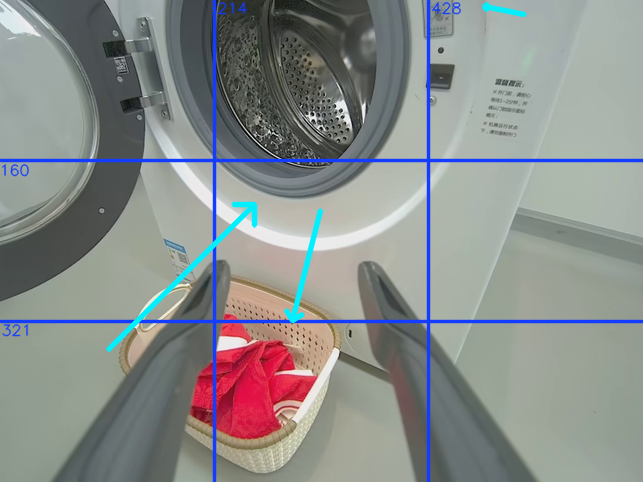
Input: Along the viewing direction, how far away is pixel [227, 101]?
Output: Approx. 52.0 centimeters.
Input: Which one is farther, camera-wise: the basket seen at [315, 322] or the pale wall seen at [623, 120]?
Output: The pale wall.
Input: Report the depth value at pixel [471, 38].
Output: Approx. 29.0 centimeters.
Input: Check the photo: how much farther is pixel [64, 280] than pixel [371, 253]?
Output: Approx. 29.6 centimeters.
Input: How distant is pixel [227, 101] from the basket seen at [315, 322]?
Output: Approx. 37.0 centimeters.
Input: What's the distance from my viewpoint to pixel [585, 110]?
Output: Approx. 72.4 centimeters.
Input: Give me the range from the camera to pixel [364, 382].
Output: Approx. 54.5 centimeters.
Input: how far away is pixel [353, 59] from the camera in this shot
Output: Approx. 67.8 centimeters.
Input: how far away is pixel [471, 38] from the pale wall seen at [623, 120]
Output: Approx. 62.7 centimeters.
